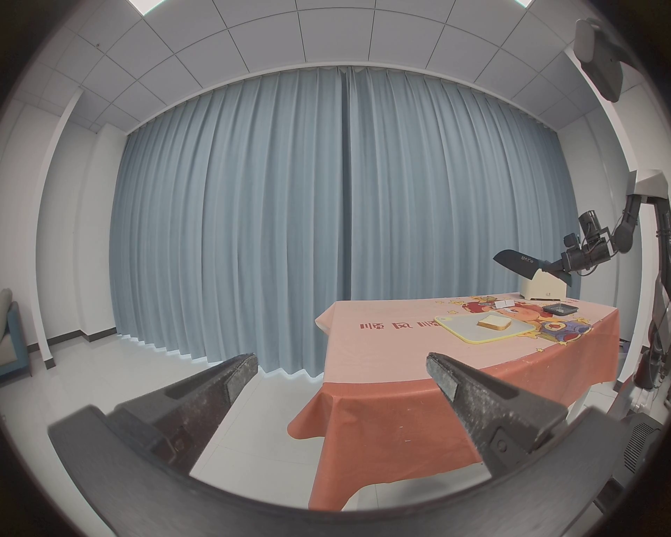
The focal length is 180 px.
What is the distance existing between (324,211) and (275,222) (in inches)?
14.93

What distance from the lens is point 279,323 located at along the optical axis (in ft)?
4.40

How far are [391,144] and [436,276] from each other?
43.29 inches

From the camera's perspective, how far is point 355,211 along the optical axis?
123.8 centimetres

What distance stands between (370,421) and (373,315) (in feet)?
1.26

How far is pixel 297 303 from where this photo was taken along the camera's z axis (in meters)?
1.32

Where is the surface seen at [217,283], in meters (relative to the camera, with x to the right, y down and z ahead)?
(-0.942, 0.130, 1.307)

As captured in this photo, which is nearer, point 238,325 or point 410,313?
point 410,313

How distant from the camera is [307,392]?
1173mm

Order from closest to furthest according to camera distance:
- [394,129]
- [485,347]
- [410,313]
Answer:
[485,347] < [410,313] < [394,129]

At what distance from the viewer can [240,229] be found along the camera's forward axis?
4.292 feet

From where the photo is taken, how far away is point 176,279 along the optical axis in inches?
52.10

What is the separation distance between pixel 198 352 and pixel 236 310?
0.67 metres

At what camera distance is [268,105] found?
1.25 m

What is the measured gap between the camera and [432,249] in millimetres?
1244

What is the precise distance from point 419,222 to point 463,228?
0.39m

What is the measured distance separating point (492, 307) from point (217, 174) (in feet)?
6.61

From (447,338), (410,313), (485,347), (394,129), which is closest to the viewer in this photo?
(485,347)

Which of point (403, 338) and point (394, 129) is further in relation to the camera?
point (394, 129)

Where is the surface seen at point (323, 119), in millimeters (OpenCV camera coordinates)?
(-97, -1220, 1253)

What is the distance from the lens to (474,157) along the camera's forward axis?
1.22 metres

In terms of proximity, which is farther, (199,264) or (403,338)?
(199,264)

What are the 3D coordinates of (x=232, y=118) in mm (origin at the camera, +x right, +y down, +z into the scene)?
(-952, -1385, 1256)
